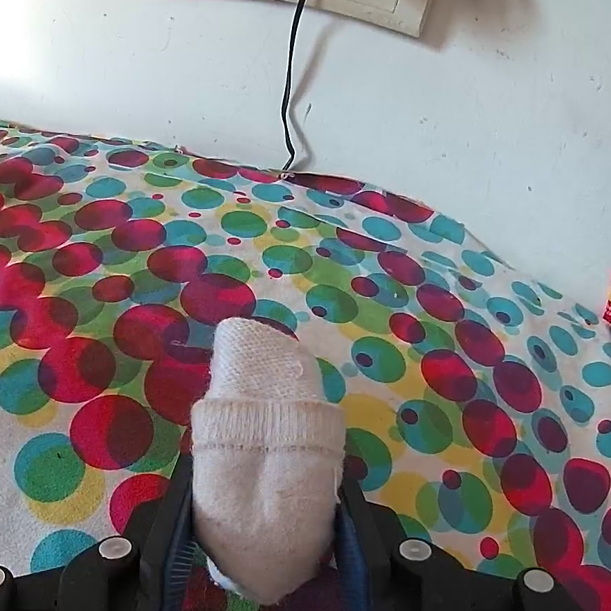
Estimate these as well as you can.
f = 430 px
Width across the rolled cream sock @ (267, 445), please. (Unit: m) 0.036 m wide.
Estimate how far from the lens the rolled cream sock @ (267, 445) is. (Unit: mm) 99 mm from the camera.
